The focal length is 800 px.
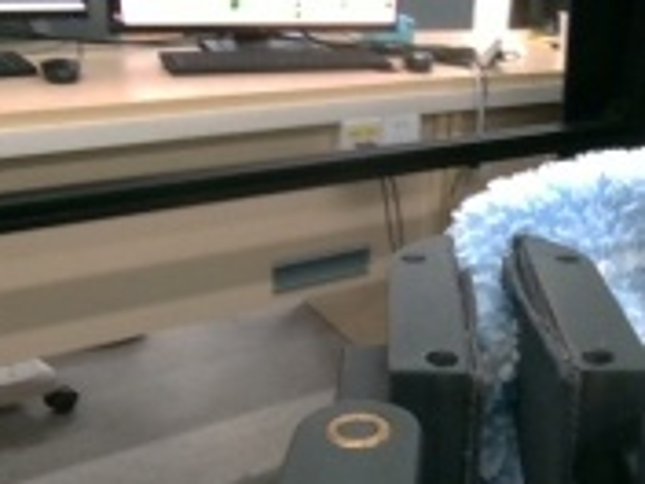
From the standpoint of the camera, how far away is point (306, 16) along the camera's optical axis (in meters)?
1.694

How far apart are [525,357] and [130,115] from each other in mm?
1215

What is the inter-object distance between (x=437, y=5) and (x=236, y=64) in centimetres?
352.4

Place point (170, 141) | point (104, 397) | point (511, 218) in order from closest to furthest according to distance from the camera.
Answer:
1. point (511, 218)
2. point (170, 141)
3. point (104, 397)

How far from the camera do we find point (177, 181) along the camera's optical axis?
3.254ft

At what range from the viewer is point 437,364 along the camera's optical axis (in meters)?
0.084

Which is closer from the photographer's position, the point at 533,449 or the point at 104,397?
the point at 533,449

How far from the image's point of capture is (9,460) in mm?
1616

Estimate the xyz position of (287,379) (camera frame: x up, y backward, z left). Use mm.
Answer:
(-323, -1881, 77)

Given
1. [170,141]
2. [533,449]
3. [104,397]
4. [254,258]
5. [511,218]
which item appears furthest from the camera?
[104,397]

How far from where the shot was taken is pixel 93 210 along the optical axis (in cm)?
94.6

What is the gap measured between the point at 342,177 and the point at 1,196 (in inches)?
16.98

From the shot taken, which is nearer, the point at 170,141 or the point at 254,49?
the point at 170,141

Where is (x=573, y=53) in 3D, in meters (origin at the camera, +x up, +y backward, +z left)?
(0.316, -1.303, -0.421)

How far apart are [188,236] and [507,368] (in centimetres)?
133.6

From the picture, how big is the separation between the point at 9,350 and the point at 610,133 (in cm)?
105.5

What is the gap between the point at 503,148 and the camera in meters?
1.217

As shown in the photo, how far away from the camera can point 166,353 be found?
198.8 cm

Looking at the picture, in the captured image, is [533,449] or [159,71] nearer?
[533,449]

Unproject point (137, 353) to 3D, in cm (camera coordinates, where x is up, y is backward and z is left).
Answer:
(-27.4, -198.7, 44.5)

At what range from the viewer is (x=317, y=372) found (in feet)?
6.280

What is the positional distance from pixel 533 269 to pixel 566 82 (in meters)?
1.317

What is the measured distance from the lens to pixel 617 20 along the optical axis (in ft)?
4.246
